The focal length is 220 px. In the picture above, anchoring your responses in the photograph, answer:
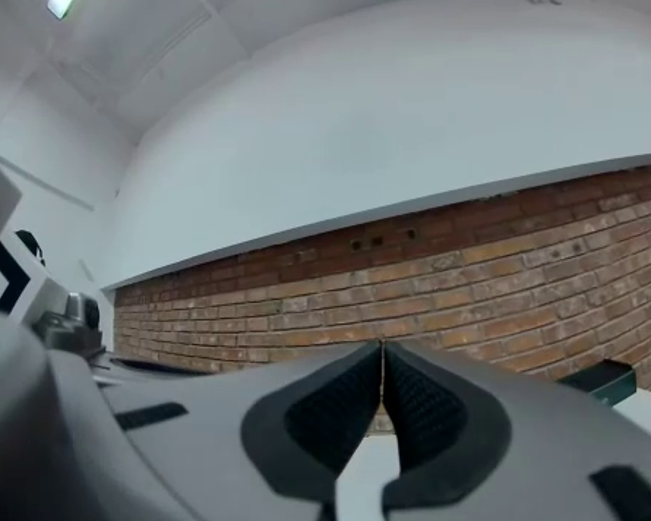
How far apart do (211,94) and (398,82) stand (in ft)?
5.394

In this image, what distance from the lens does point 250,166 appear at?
94.4 centimetres

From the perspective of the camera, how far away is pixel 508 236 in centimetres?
53.3

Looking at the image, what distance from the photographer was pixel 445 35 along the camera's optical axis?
2.141 ft

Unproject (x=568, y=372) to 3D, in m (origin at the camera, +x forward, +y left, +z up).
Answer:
(0.370, -0.667, -0.366)

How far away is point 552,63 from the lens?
38.1 centimetres

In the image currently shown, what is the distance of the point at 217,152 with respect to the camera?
44.80 inches

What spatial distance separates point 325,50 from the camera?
100.2cm

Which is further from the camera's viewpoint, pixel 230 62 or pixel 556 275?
pixel 230 62

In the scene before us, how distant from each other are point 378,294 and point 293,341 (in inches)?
14.04

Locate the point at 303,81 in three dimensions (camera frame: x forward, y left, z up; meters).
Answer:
(0.980, 0.167, 0.940)

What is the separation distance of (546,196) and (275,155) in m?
1.055

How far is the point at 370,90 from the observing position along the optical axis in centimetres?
74.8

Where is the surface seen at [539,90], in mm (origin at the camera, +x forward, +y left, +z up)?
(412, -741, 618)

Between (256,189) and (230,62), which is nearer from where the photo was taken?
(256,189)

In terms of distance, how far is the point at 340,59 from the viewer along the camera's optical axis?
0.910 metres

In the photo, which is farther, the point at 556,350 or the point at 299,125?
the point at 299,125

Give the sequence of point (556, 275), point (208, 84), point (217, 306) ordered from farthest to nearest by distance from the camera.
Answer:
point (208, 84), point (217, 306), point (556, 275)

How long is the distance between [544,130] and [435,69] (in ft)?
1.712

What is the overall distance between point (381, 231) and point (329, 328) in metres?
0.375

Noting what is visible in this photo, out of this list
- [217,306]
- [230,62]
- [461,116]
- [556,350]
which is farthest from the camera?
[230,62]

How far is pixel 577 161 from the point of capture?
336 mm

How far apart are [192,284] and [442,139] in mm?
1329
